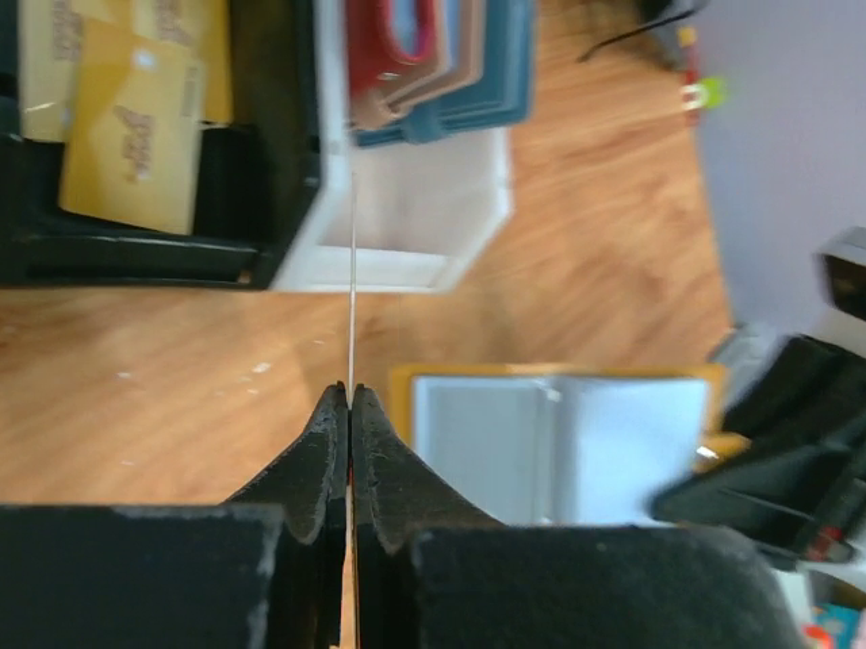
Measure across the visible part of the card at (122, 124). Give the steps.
True size: about 5.2 cm
Opposite edges: (75, 118), (200, 135)
Size in pixels = sqrt((200 - 75)^2 + (135 - 118)^2) = 126 px
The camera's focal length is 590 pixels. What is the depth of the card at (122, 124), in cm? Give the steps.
Distance = focal length * true size / size in pixels = 590 * 5.2 / 126 = 24.3 cm
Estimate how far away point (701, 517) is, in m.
0.288
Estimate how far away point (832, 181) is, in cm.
60.3
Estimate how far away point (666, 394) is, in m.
0.265
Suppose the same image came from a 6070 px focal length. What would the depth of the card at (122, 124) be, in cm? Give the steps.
Distance = focal length * true size / size in pixels = 6070 * 5.2 / 126 = 250.5 cm
